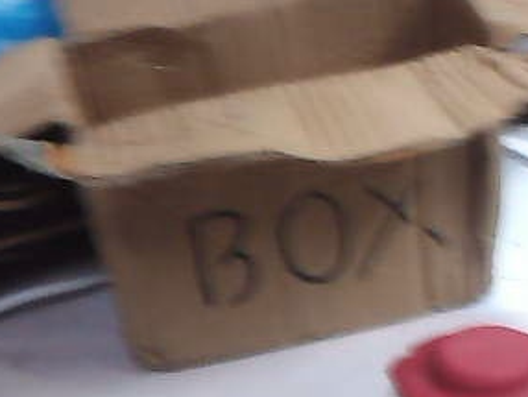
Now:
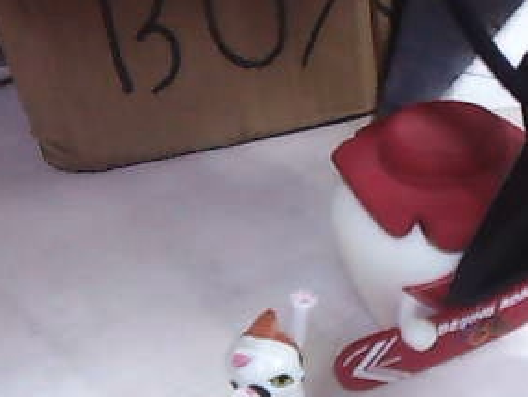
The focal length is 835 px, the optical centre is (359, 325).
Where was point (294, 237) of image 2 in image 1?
out of view
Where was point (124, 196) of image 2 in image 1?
[200, 394]
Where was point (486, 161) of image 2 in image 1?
[523, 378]
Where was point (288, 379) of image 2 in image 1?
out of view
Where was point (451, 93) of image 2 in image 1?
[489, 298]
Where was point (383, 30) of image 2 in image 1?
[429, 248]
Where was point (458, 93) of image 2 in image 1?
[496, 298]
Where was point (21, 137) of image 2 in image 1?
[111, 339]
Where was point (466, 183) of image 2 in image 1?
out of view
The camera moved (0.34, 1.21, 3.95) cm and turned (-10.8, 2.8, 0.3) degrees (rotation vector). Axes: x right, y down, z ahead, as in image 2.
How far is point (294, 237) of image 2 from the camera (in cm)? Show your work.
Same point in image 1: out of view, so can't triangulate
Estimated depth ≈ 32.1 cm
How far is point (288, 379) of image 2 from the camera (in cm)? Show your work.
Same point in image 1: out of view, so can't triangulate
Estimated depth ≈ 20.6 cm
